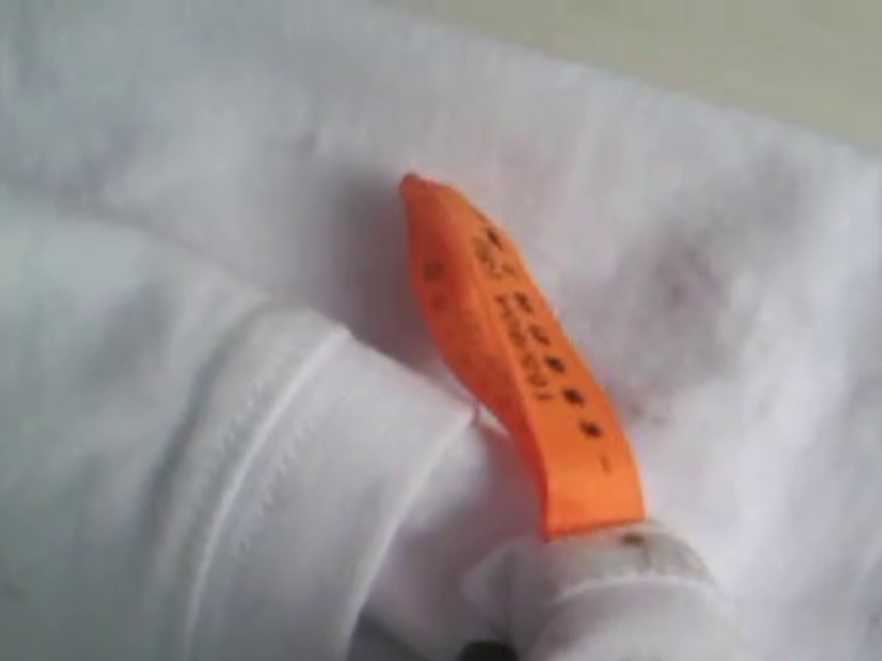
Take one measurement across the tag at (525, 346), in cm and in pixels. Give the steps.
Physical span ≈ 1.4 cm
Endpoints: (464, 382), (560, 327)
Span in the image = √((560 - 464)² + (382 - 327)²) = 111 px
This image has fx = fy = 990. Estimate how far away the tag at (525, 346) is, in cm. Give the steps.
Distance = focal length · physical span / span in the image = 990 · 1.4 / 111 = 12.5 cm
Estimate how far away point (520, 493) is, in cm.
12.5
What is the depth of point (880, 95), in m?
0.151
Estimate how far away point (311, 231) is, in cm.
14.1
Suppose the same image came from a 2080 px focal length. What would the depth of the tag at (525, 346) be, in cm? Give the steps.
Distance = focal length · physical span / span in the image = 2080 · 1.4 / 111 = 26.2 cm
